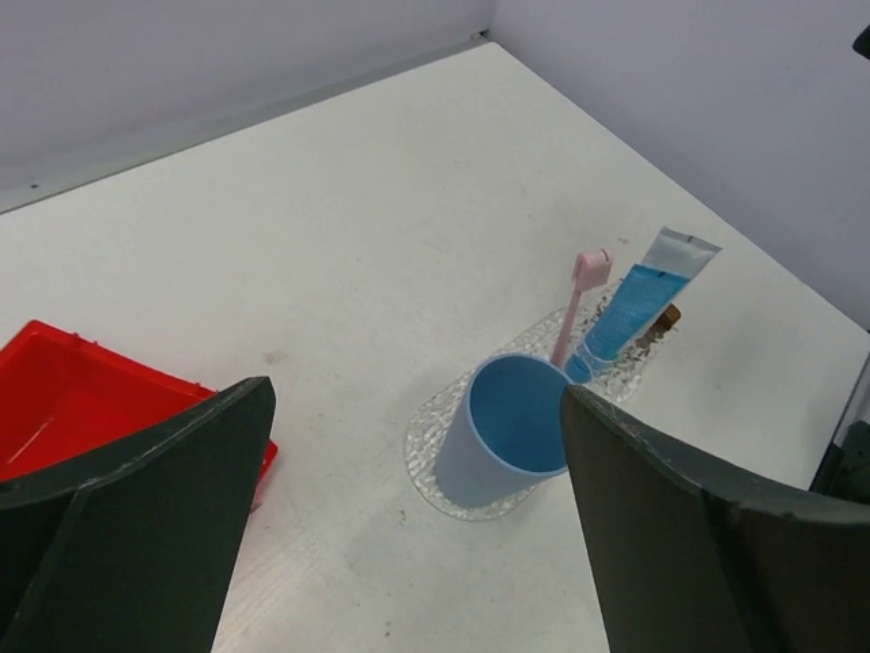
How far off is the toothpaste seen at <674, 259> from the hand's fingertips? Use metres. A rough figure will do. Approximately 0.35 m.
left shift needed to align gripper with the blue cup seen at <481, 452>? No.
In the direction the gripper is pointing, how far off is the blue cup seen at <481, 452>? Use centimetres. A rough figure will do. Approximately 7 cm.
